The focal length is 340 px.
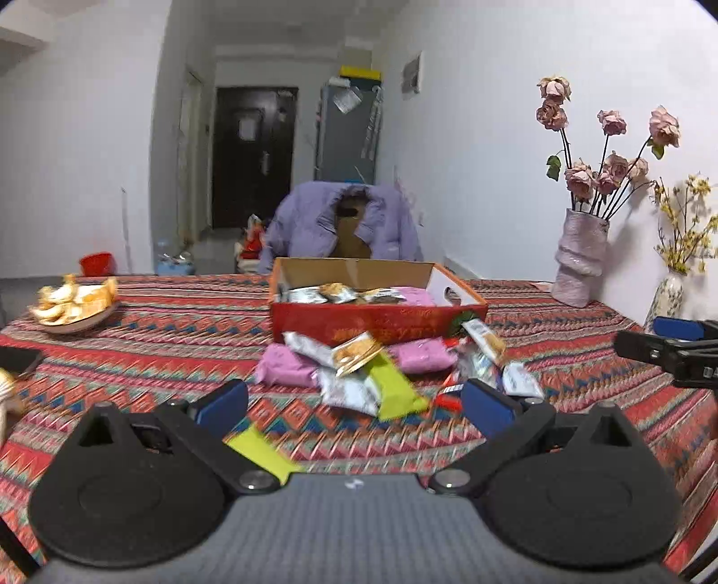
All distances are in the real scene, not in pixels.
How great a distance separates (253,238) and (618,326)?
161.8 cm

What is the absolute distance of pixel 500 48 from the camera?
3.469 ft

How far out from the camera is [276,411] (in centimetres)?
33.9

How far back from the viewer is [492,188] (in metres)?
1.294

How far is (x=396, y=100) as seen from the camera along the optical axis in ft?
7.824

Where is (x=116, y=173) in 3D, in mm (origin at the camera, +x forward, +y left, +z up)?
(2093, 1970, 1032)

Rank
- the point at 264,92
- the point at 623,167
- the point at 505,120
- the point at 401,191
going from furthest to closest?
the point at 264,92
the point at 401,191
the point at 505,120
the point at 623,167

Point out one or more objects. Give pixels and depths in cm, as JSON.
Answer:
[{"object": "bench", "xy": [157, 342], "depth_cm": 43.1}, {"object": "lime packet", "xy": [264, 454], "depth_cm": 25.7}, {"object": "box", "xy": [378, 317], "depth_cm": 46.2}]

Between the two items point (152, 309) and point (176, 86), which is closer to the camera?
point (152, 309)

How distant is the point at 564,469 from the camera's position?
54mm

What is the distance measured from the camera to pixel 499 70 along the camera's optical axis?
1.105 m

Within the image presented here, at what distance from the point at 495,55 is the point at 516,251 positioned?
2.948 feet

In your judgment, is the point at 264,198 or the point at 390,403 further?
the point at 264,198

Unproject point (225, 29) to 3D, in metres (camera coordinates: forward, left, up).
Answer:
(2.830, 1.581, 3.248)

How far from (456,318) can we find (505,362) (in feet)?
0.333

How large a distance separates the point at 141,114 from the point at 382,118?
6.962 ft

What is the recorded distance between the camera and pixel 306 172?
4557mm

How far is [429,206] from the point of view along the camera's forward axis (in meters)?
1.920
